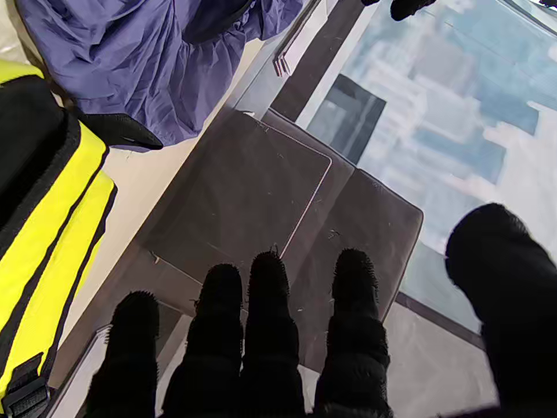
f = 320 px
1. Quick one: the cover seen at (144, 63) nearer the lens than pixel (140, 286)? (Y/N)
Y
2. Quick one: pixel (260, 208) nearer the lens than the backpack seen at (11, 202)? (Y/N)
N
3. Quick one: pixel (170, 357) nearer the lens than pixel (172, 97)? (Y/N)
N
